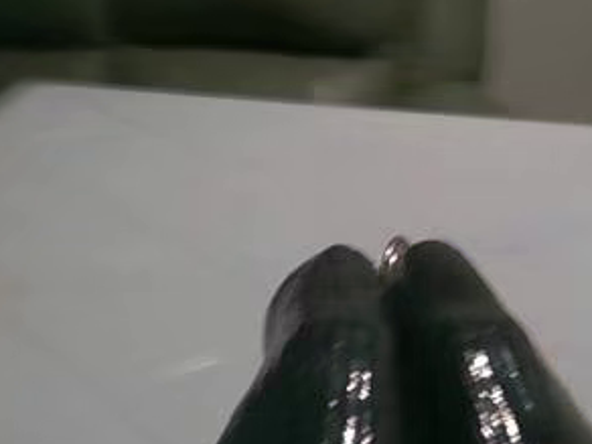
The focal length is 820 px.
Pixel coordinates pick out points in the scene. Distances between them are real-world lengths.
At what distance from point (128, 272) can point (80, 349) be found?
0.074m

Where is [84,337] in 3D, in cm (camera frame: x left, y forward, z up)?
(9.7, 37.8, -5.3)

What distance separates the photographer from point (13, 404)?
33.2 cm

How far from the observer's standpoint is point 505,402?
0.214 feet

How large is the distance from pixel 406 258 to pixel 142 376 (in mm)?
276

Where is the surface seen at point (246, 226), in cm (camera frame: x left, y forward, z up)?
(3.0, 49.9, -0.3)

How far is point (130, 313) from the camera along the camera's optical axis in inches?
15.64

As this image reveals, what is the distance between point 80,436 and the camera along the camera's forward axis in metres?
0.314

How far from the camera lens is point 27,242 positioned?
0.465 metres

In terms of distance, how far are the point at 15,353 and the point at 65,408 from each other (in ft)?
0.165

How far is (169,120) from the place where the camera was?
0.867 metres

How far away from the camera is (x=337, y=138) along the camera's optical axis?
0.838 m

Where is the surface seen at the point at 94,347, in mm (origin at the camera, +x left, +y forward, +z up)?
(90, 369, -56)

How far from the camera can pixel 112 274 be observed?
433mm

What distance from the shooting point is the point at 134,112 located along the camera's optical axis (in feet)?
2.884
